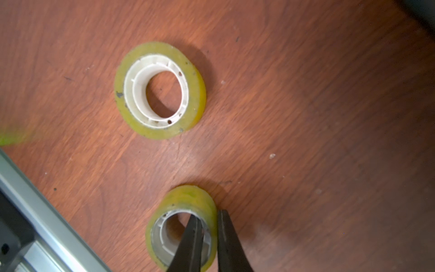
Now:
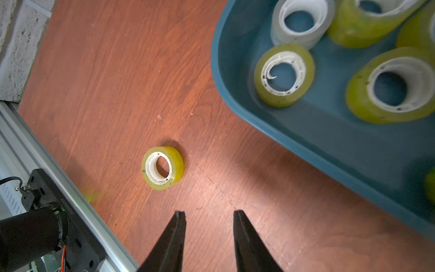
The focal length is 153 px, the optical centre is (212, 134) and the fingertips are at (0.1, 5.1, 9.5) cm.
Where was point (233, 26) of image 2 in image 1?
out of view
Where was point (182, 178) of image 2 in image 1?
[199, 124]
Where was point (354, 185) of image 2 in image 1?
out of view
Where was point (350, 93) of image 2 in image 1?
out of view
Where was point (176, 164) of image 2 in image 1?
[198, 91]
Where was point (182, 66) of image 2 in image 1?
out of view
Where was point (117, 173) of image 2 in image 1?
[59, 98]
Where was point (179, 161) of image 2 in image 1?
[201, 89]
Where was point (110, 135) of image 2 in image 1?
[42, 14]
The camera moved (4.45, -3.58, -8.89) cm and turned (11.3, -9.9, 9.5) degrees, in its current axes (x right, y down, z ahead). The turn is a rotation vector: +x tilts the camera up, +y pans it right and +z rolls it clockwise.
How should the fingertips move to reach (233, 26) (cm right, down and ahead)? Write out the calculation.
Match in image 1: out of view, so can't triangulate
Estimated depth ~ 11.6 cm
Right of the camera ~ 1.6 cm
Down from the camera ~ -7.7 cm
Offset = (right, down, depth) - fingertips = (1.6, -7.7, 11.6) - (0.1, 5.1, 9.5) = (1.5, -12.8, 2.1) cm
Between the fingers? no
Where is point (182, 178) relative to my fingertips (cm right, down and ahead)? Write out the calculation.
Match in image 1: (199, 124)
Lens distortion: small
With the camera's turn undone = (199, 124) rotated by (-11.3, 9.9, -9.5) degrees = (227, 154)
Shift in x = 227 - 182 = 45 px
Pixels from centre = 227 - 212 = 15 px
Depth = (focal length * move right - pixels from centre * move ahead) / shift = (153 * 4.45 - 15 * (-8.89)) / 45 = (680.85 - (-133.35)) / 45 = 814.2 / 45 = 18.1 cm
Right of the camera ~ -3.5 cm
Down from the camera ~ 4.8 cm
Offset = (right, down, depth) - fingertips = (-3.5, 4.8, 18.1) - (0.1, 5.1, 9.5) = (-3.6, -0.3, 8.6) cm
Between the fingers? no
